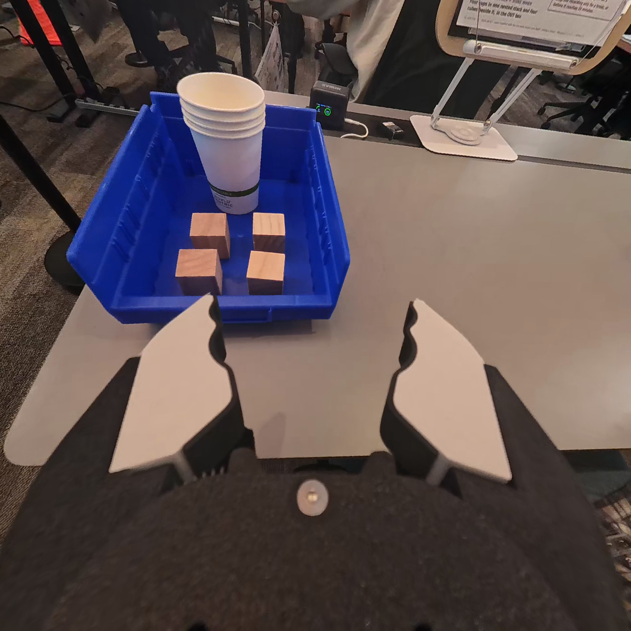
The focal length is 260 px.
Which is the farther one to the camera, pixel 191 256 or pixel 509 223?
pixel 509 223

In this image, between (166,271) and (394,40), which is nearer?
(166,271)

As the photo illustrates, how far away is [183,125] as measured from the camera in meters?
0.361

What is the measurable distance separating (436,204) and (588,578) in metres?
0.511

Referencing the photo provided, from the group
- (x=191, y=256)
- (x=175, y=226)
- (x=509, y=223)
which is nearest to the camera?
(x=191, y=256)

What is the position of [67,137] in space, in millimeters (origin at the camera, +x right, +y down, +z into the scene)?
(-1529, -1094, 1630)

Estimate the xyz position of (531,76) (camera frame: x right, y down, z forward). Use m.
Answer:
(0.424, -0.469, 0.520)

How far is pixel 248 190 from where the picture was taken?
0.355m

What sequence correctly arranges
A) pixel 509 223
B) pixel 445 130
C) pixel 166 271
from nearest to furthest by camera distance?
pixel 166 271 → pixel 509 223 → pixel 445 130

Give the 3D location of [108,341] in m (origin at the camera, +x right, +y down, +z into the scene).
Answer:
(-0.208, 0.027, 0.266)

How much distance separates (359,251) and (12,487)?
1.166m

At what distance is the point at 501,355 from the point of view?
31.8 cm

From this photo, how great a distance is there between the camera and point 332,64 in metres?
0.941

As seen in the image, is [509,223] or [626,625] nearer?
[626,625]

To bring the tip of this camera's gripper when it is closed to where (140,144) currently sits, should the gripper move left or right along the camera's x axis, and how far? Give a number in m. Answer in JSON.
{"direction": "left", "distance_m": 0.194}

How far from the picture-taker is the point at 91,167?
1.517m

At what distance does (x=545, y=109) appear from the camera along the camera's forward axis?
2.932 meters

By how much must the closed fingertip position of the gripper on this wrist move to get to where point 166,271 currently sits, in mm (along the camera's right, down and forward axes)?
(-175, -42, 171)

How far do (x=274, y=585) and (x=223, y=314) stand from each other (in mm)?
236

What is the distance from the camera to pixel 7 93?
70.72 inches

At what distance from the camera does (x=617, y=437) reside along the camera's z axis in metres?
0.282

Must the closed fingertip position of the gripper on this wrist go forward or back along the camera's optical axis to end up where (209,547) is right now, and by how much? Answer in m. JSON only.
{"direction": "back", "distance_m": 0.101}

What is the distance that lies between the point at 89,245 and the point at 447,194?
1.741 ft

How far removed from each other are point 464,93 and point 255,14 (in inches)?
142.62

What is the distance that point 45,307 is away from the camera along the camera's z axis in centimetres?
105.4

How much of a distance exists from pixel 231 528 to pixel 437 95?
128.0 centimetres

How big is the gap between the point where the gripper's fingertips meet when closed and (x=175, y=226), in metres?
0.300
